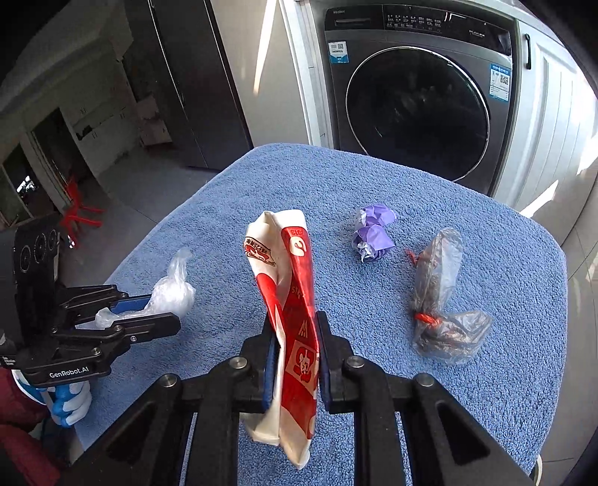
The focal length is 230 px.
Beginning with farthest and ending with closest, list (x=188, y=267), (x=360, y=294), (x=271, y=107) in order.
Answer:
(x=271, y=107)
(x=188, y=267)
(x=360, y=294)

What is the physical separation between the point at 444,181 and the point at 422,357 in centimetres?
25.6

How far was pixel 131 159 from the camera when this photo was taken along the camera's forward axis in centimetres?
260.2

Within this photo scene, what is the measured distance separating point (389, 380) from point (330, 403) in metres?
0.024

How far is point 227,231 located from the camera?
28.5cm

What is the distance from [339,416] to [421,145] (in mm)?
757

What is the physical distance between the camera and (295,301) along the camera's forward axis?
101mm

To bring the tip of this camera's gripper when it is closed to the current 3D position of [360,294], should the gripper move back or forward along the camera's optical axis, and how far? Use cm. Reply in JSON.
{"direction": "forward", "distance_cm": 6.9}

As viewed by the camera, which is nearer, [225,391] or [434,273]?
[225,391]

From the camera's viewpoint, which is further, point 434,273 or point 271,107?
point 271,107

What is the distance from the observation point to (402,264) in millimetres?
208

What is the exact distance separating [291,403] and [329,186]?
275 mm

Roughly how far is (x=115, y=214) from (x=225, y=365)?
2.319m

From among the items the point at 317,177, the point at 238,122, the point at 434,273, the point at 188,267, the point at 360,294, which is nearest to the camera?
the point at 434,273

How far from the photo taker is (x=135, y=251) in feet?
1.003

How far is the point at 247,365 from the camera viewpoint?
0.076m

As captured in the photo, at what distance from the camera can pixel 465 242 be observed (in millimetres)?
204

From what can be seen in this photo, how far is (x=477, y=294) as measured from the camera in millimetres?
169

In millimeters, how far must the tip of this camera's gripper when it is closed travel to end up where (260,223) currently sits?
60

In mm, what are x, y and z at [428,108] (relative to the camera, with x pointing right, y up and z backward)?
(391, 445, -478)

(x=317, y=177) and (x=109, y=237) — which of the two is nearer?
(x=317, y=177)

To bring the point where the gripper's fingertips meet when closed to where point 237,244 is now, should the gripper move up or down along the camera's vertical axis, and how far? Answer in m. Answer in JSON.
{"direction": "up", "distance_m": 0.055}

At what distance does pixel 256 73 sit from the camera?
0.644 meters

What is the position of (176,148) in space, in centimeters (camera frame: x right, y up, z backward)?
(-96.0, 90.2, -152.6)

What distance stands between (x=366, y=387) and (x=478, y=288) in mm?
191

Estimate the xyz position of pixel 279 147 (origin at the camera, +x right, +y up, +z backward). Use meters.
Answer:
(-0.030, 0.223, -0.417)

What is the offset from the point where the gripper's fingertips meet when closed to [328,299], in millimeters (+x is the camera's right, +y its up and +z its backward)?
(29, 2, -72)
